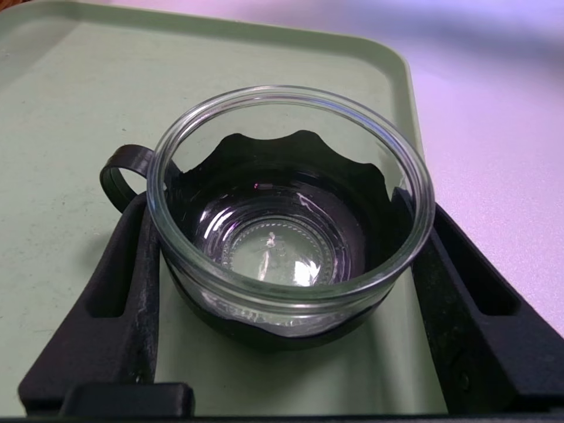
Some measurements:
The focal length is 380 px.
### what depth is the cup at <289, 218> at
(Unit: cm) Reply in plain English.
Seen from the camera, the cup at <289, 218> lies at a depth of 13.8 centimetres.

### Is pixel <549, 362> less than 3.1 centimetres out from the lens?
No.

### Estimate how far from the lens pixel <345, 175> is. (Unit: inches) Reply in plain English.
The range from the camera to pixel <345, 175> is 5.1 inches.

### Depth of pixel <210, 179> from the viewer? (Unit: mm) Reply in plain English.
Looking through the camera, pixel <210, 179> is about 128 millimetres away.

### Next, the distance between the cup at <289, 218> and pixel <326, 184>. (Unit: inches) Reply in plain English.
The distance of the cup at <289, 218> from pixel <326, 184> is about 0.7 inches.

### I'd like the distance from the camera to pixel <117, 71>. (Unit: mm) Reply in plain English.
Seen from the camera, pixel <117, 71> lies at a depth of 223 millimetres.

